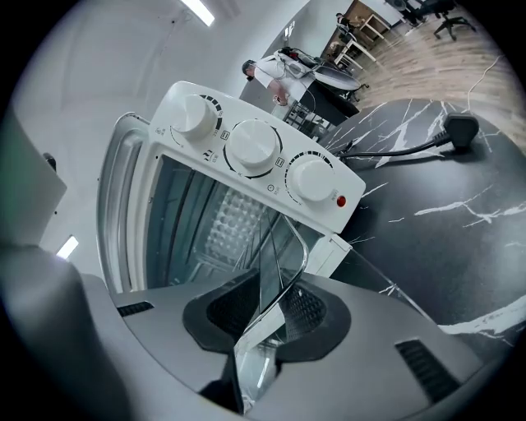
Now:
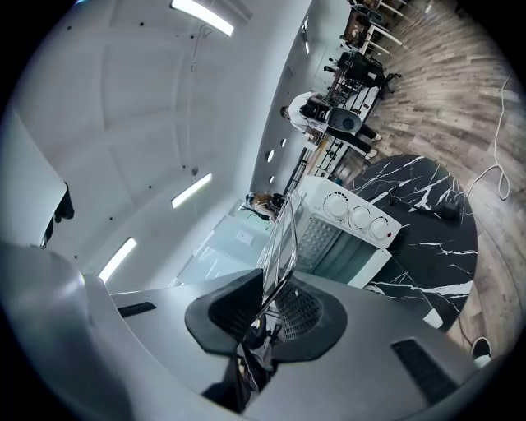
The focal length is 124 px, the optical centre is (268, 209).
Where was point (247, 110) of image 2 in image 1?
hidden
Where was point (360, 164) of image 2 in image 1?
hidden
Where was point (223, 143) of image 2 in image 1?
hidden
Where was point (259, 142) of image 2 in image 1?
hidden
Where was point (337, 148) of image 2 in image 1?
hidden
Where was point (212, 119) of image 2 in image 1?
hidden
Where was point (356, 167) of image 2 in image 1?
hidden
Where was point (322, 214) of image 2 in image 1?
[169, 142]
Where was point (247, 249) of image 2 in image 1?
hidden
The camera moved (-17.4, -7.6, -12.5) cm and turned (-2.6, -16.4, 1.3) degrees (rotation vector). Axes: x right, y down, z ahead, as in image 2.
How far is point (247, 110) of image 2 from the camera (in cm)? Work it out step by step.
Match in image 1: hidden, so can't triangulate
Depth by eye ~ 257.2 cm
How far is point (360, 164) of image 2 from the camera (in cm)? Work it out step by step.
Match in image 1: hidden, so can't triangulate
Depth by eye ~ 178.4 cm
